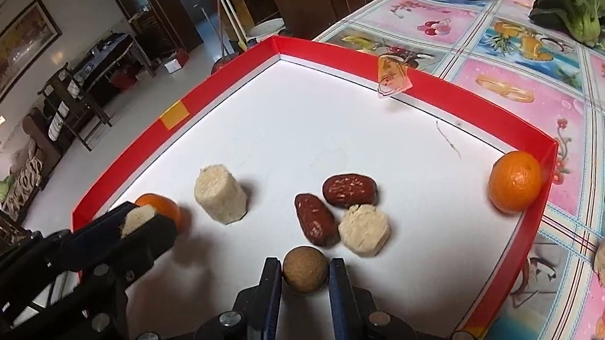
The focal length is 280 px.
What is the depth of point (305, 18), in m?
1.32
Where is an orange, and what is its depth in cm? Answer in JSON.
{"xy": [515, 177], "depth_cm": 9.9}
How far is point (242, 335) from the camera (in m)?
0.07
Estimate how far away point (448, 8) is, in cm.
27.3
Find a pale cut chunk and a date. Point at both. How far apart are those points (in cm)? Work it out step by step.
Pale cut chunk: at (218, 193), depth: about 13.8 cm
Date: at (351, 189), depth: about 13.0 cm
Offset across the image: about 6.6 cm
Depth offset = 13.8 - 13.0 = 0.8 cm
Total distance = sqrt(offset across the image^2 + depth offset^2) = sqrt(6.6^2 + 0.8^2) = 6.6 cm
